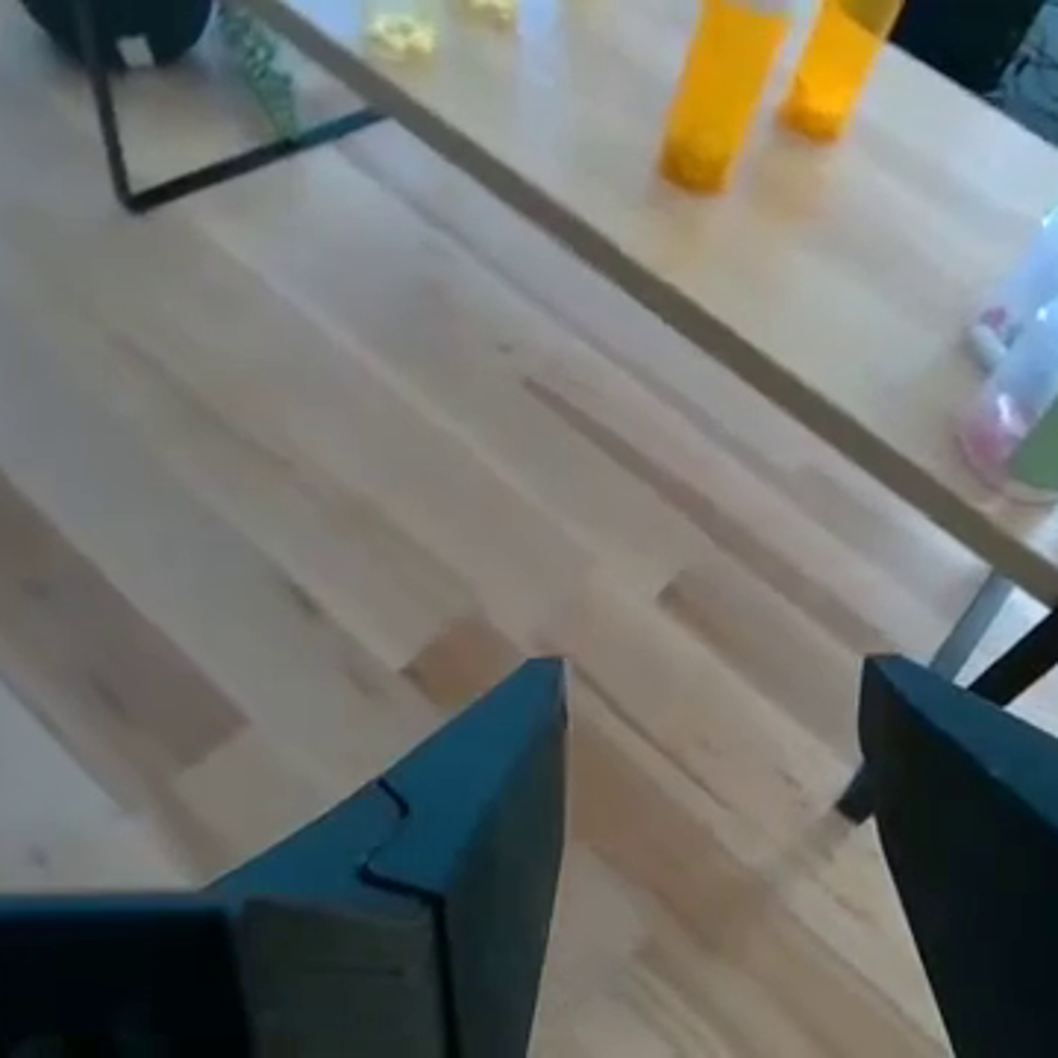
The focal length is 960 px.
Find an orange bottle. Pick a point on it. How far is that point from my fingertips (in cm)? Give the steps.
Where the fingertips would meet: pixel (732, 692), depth: about 10.9 cm
Orange bottle: pixel (709, 127), depth: about 26.9 cm
Ahead = object depth - fingertip depth = 26.9 - 10.9 = 16.0 cm
Right of the fingertips: about 0.9 cm
Down from the fingertips: about -13.3 cm
Total distance = sqrt(ahead^2 + right^2 + down^2) = sqrt(16.0^2 + 0.9^2 + (-13.3)^2) = 20.8 cm
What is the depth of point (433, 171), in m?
0.495
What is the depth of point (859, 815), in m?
0.340
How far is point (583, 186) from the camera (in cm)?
27.0
